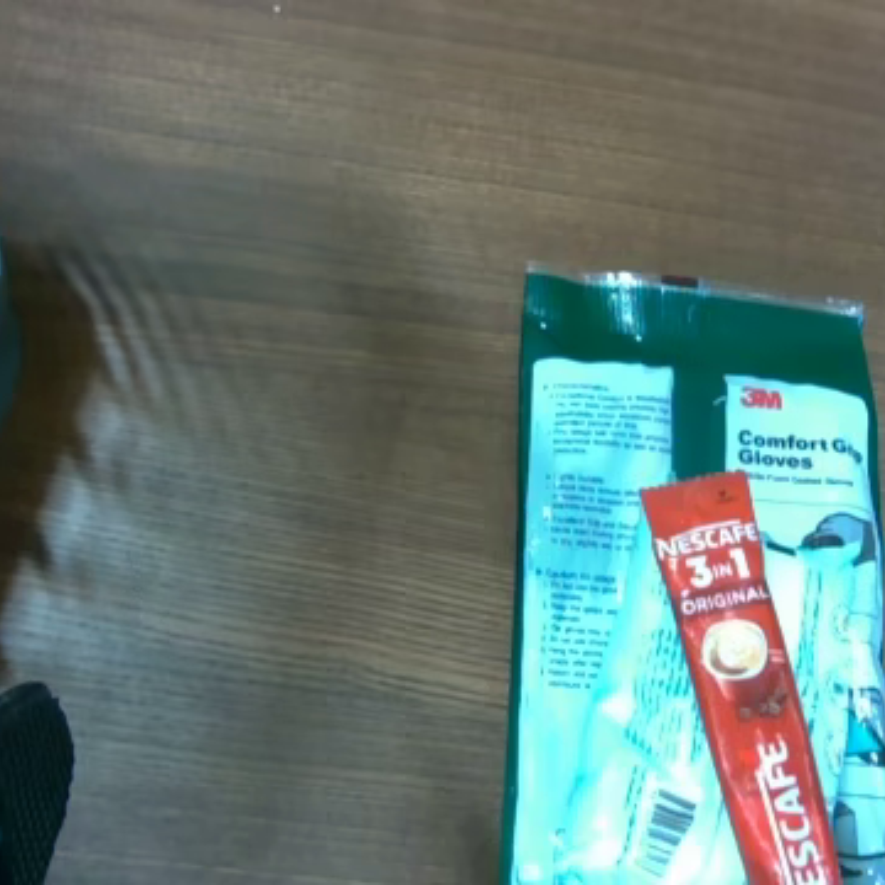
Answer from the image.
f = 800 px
Is the red-orange plastic packet seen at (699,512) within a radius of 70 millimetres around the gripper fingertips? (Y/N) Answer: N
